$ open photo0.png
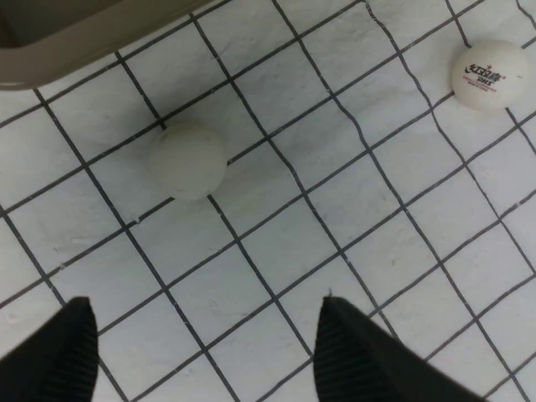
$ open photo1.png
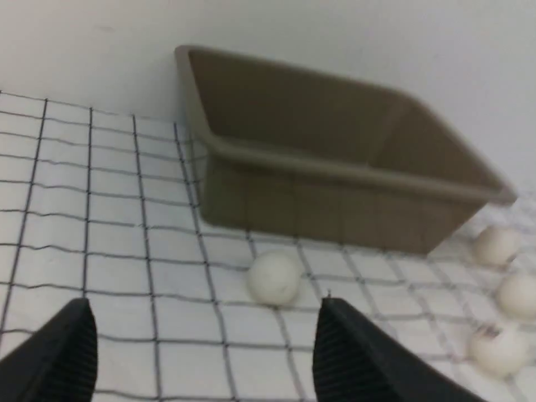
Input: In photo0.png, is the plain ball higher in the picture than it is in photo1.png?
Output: Yes
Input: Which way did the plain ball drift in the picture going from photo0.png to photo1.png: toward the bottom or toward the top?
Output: Toward the bottom
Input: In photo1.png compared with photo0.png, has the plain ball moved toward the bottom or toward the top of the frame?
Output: Toward the bottom
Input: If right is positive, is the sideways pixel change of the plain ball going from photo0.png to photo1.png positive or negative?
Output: Positive
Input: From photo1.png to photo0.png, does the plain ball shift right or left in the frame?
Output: Left
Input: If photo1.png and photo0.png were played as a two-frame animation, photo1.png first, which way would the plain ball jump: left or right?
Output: Left
